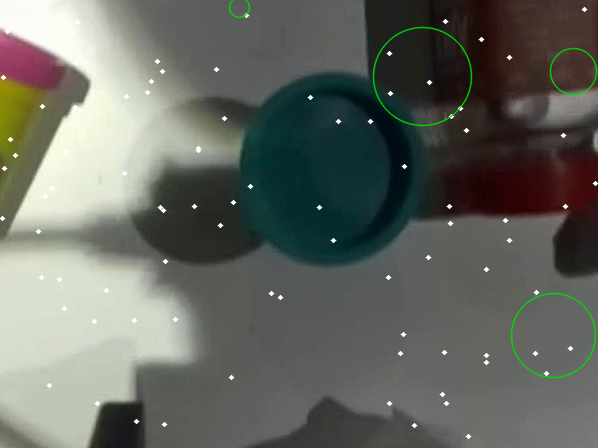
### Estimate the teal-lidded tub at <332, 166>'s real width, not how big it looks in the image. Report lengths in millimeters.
49 mm.

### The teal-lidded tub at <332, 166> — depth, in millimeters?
254 mm.

